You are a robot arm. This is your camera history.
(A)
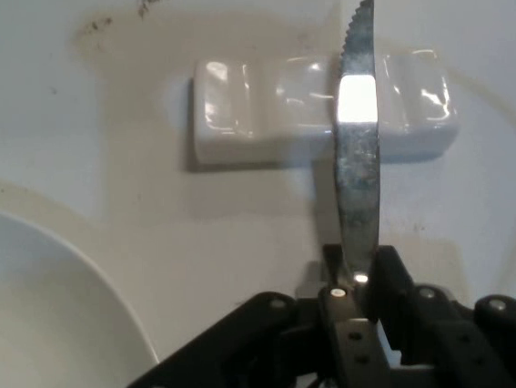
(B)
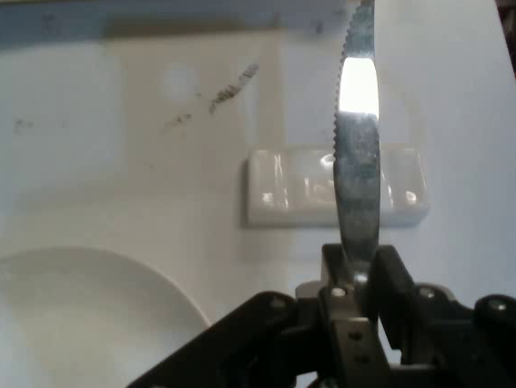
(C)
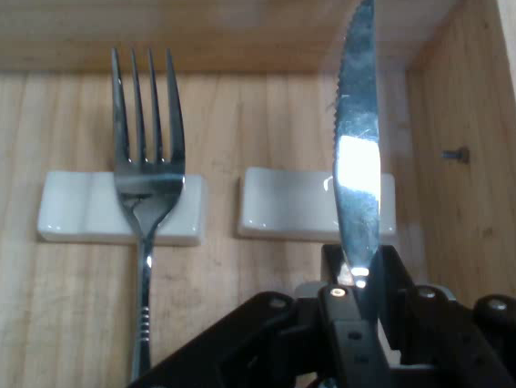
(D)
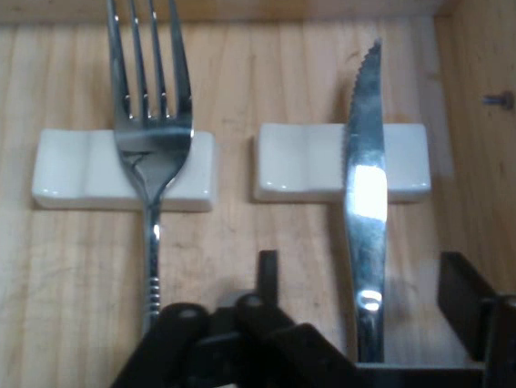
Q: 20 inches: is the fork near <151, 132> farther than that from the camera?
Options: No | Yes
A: No
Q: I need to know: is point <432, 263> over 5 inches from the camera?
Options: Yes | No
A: Yes
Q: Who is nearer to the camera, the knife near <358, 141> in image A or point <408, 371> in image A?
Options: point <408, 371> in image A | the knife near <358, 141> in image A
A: point <408, 371> in image A
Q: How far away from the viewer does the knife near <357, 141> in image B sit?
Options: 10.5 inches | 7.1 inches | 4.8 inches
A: 7.1 inches
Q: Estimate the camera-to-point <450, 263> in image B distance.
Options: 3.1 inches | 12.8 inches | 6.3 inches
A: 12.8 inches
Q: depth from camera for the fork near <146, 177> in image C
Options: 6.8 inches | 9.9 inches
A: 9.9 inches
